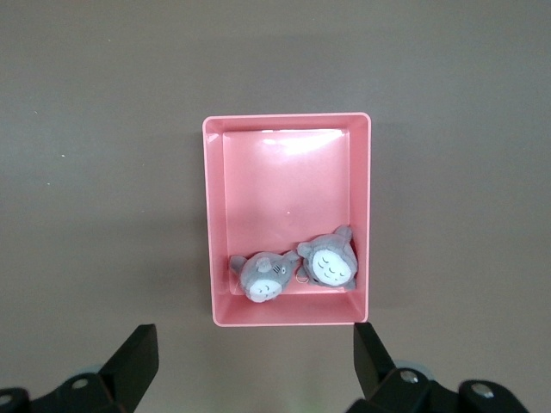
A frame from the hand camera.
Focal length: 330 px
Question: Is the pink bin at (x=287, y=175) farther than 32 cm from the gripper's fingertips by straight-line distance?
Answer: yes

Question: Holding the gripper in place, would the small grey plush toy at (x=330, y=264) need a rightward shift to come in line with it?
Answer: no

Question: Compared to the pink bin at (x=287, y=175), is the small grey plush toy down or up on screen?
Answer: down

